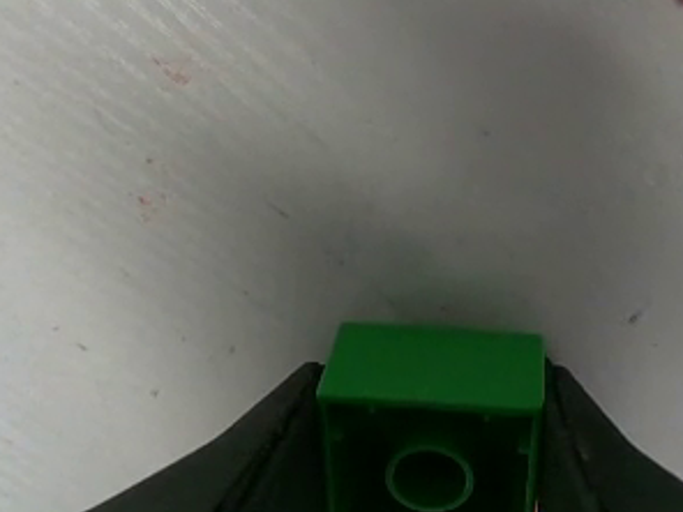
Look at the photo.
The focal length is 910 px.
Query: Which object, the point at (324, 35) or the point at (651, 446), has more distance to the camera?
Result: The point at (651, 446)
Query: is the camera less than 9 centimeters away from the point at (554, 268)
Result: No
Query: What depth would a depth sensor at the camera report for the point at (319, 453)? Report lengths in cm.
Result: 13.1 centimeters
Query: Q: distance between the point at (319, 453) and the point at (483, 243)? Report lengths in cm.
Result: 4.0 centimeters
